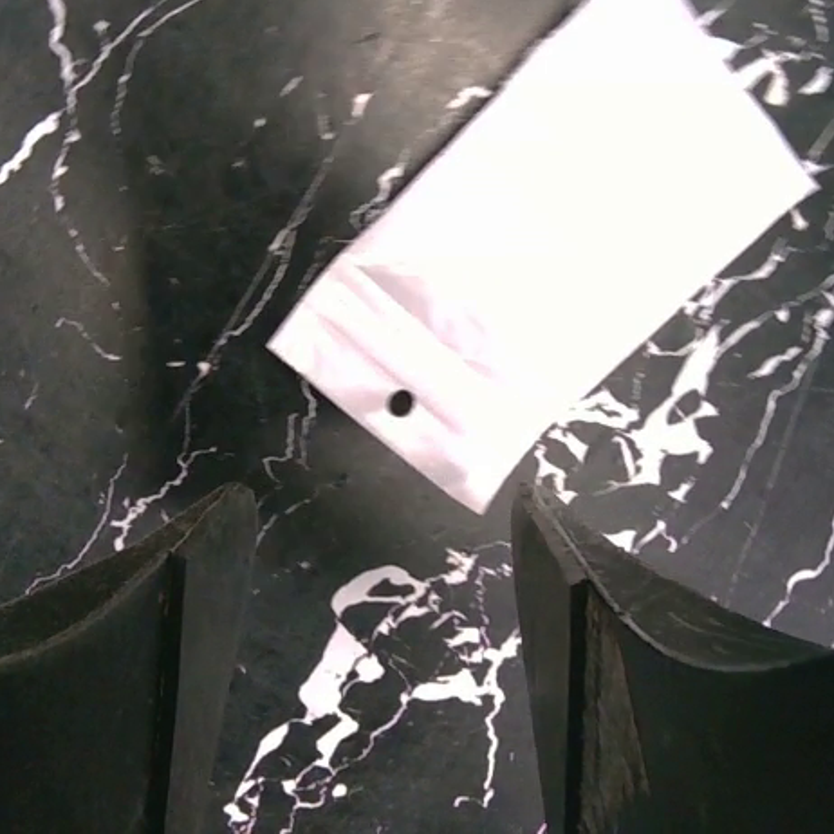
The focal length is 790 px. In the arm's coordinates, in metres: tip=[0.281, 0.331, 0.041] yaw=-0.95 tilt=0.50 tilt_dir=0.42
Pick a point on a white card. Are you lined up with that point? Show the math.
White card: pixel (612, 179)
Spot straight below the gripper: (370, 449)
Error right in the picture ≈ 0.048 m
Error up in the picture ≈ 0.057 m
Picture right, in the arm's axes = (cos(yaw), sin(yaw)) = (cos(-0.95), sin(-0.95)) = (0.582, -0.813)
Picture up, in the arm's axes = (-sin(yaw), cos(yaw)) = (0.813, 0.582)
Move = error right × picture right + error up × picture up = 0.048 × (0.582, -0.813) + 0.057 × (0.813, 0.582) = (0.074, -0.006) m
New position = tip + move = (0.281, 0.331) + (0.074, -0.006) = (0.355, 0.325) m
Length of the move = √(0.074² + (-0.006)²) = 0.074 m
Lined up (within 0.02 m)? 0.074 ≥ 0.02, so no
